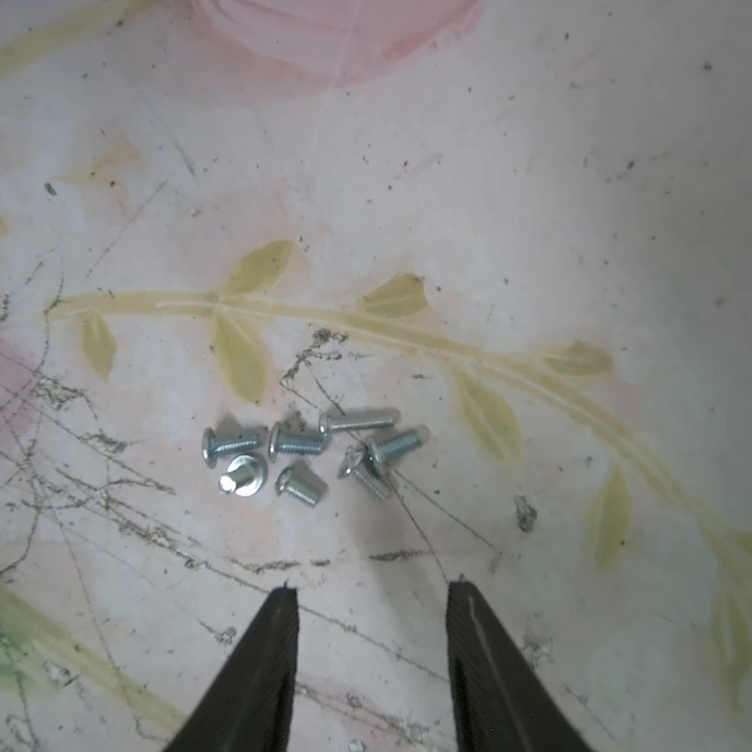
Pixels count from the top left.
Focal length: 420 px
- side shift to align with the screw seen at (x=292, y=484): 2.4 cm left
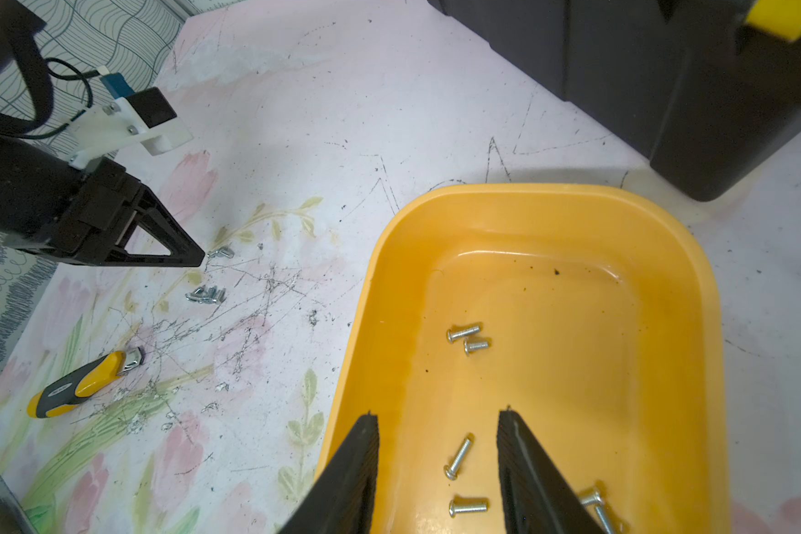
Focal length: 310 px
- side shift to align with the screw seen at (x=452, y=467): 1.1 cm right
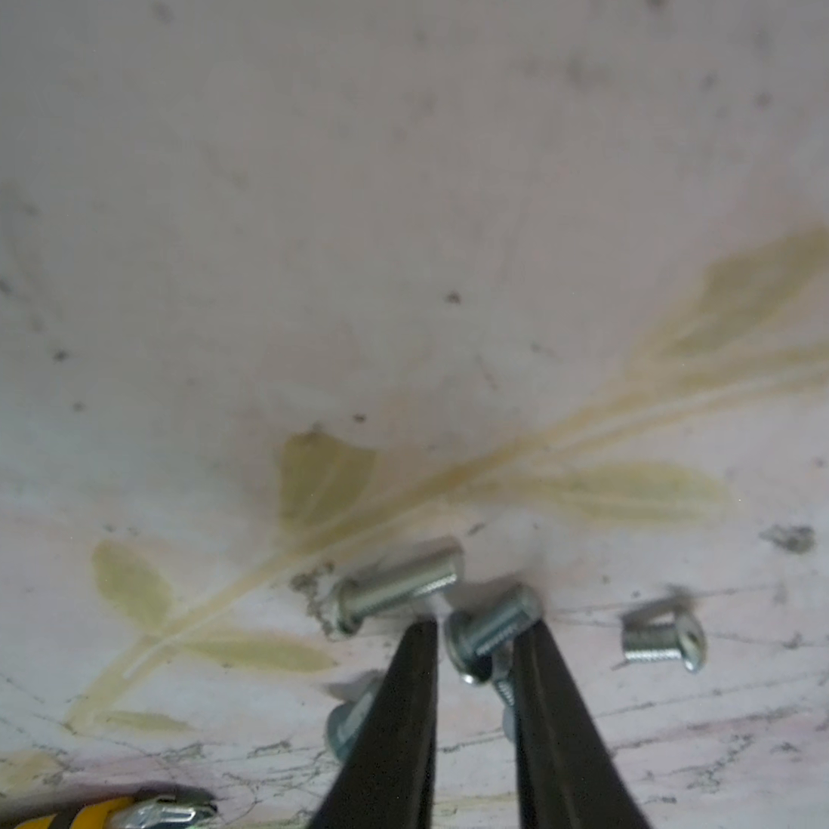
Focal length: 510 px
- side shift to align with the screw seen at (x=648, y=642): 3.3 cm right
